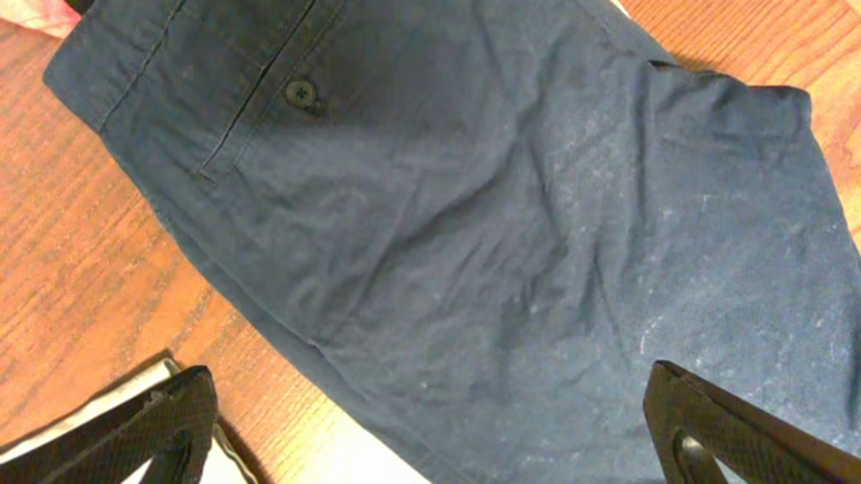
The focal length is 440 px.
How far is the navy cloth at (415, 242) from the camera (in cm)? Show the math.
Real size ≈ 39.8 cm
Opposite edges: (178, 242), (852, 242)
Size in pixels = 852 − 178 = 674 px
Depth = focal length × real size ÷ size in pixels = 440 × 39.8 ÷ 674 = 26.0 cm
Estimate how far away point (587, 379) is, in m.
0.26
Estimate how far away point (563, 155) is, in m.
0.25
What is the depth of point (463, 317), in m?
0.25
